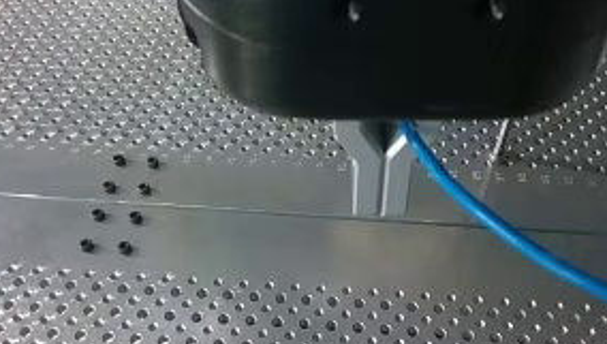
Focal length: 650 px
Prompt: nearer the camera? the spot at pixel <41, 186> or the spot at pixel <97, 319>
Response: the spot at pixel <97, 319>

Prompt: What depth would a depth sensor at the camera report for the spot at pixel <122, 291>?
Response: 50.5 cm

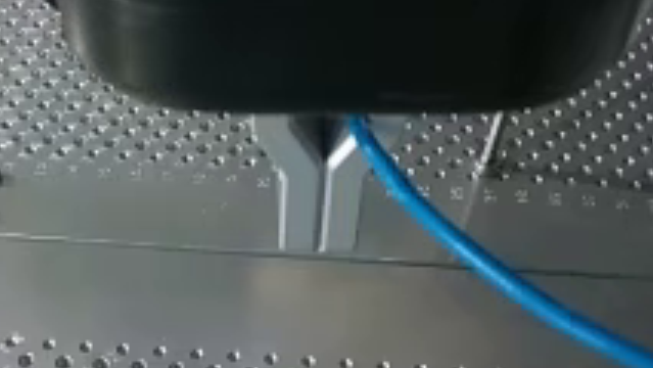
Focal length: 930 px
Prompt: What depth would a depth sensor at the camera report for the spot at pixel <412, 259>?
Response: 54.8 cm

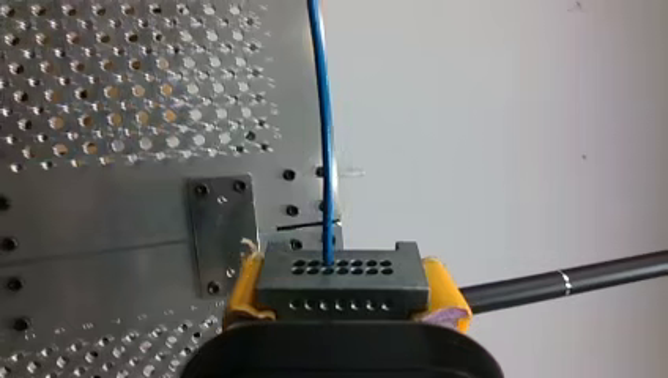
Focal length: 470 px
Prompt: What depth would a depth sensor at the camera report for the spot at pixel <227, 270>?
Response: 39.1 cm

